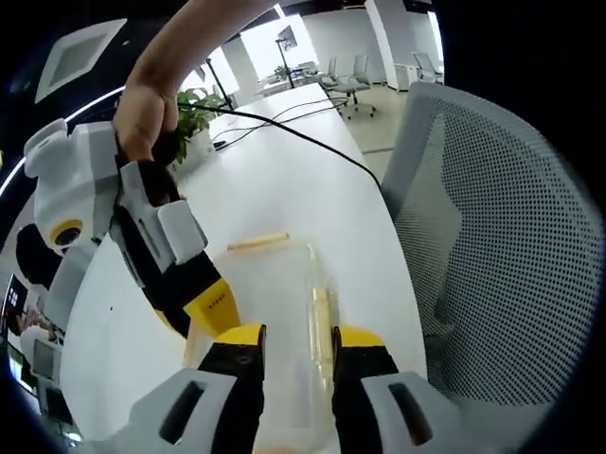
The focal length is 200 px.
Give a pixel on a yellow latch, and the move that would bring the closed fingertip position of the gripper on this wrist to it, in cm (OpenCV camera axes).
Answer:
(258, 242), offset (-5.8, -3.8, 15.5)

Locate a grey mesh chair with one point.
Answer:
(492, 236)

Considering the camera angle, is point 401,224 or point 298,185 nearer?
point 401,224

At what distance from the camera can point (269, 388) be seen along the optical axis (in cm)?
15.0

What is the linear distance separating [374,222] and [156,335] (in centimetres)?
36.0

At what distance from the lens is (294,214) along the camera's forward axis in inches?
11.84

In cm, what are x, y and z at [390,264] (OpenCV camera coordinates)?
(9.9, 3.4, 20.4)

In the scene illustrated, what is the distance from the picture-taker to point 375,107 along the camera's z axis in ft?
9.442

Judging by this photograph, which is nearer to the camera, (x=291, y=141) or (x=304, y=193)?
(x=304, y=193)

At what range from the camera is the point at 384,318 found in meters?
0.168

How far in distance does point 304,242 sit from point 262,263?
61 millimetres

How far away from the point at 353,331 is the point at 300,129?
0.593 metres

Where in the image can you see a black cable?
(292,130)

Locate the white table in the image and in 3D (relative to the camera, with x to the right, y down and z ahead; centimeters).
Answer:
(284, 161), at (-3.7, -16.4, 43.3)

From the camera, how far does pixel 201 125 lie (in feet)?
1.918

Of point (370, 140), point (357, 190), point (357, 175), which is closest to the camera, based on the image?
point (357, 190)

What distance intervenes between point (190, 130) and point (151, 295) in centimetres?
65.3

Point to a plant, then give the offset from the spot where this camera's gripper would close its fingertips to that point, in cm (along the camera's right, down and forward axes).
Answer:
(194, 113), offset (-36.6, -46.9, 40.5)

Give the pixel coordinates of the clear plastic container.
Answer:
(279, 284)

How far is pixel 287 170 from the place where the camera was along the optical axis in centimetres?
39.7

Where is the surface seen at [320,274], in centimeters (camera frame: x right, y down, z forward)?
(2.2, 4.6, 22.2)

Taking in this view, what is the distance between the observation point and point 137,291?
0.969ft

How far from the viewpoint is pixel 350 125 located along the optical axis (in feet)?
8.265
